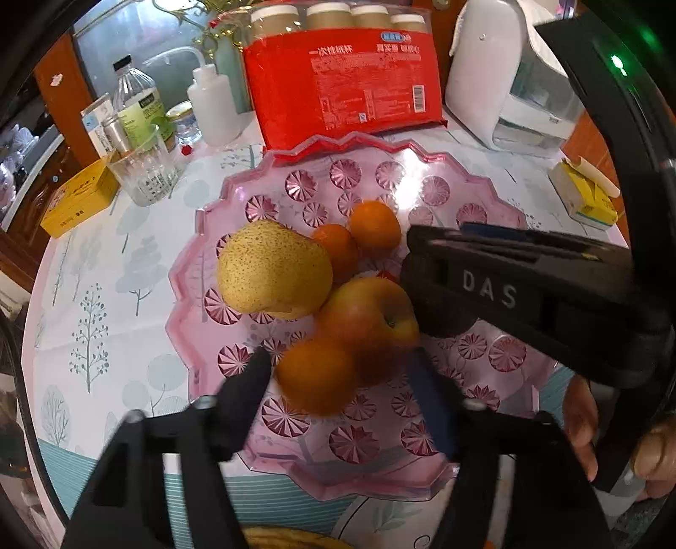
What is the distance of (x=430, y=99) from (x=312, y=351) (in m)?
0.383

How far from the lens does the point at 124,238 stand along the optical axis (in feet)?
0.812

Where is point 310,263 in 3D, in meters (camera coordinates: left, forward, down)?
(0.014, 0.144, -0.013)

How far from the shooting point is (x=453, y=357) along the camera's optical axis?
0.583 feet

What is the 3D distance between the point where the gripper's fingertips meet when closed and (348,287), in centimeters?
4.5

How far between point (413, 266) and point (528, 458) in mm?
149

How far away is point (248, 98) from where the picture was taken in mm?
370

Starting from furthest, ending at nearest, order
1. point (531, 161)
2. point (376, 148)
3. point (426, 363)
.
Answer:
1. point (531, 161)
2. point (376, 148)
3. point (426, 363)

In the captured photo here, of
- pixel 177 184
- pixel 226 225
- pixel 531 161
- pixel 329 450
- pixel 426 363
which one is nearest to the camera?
pixel 426 363

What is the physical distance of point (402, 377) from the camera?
178 mm

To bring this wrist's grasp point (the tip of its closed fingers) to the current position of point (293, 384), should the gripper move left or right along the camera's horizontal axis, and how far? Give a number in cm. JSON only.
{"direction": "left", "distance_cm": 2.0}

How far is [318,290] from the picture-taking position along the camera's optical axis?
151 mm

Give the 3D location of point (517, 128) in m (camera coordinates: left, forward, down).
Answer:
(-0.295, 0.286, -0.257)

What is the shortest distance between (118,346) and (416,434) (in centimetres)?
27.6

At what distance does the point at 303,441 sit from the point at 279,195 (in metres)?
0.189

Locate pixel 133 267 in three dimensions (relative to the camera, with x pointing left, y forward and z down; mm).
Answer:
(231, 229, -22)

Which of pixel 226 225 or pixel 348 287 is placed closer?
pixel 348 287

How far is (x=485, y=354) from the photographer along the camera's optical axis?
16.5 cm

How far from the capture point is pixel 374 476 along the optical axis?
0.106 metres

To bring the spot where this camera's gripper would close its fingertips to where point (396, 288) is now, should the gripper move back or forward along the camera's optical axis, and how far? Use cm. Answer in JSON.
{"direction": "forward", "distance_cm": 3.1}

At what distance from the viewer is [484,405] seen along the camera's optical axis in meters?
0.071

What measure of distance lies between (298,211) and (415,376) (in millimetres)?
174

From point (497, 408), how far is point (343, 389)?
0.334 feet

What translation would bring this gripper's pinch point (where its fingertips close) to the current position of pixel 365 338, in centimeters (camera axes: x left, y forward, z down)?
(-1.6, 1.1, -0.6)

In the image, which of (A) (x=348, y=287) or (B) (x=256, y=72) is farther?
(B) (x=256, y=72)

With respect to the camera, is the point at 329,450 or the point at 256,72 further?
the point at 256,72

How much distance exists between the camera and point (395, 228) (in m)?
0.205
